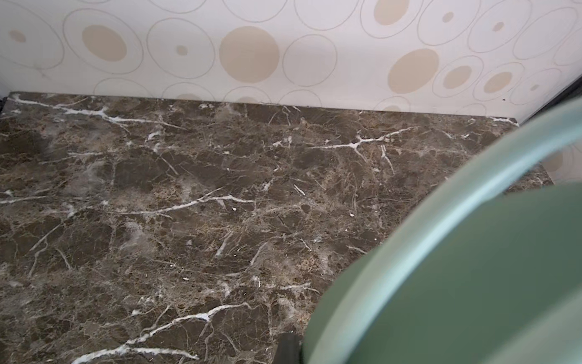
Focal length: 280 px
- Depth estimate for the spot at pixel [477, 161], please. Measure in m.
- Approximately 0.056 m.
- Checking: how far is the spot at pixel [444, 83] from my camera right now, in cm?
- Approximately 61.4 cm.
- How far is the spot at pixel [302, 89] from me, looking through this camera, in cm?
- Approximately 58.2 cm.
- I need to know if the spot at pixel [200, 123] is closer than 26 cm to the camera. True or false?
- False.
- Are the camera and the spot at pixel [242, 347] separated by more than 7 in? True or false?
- True.
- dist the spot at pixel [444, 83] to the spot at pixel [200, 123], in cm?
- Approximately 52.7 cm.
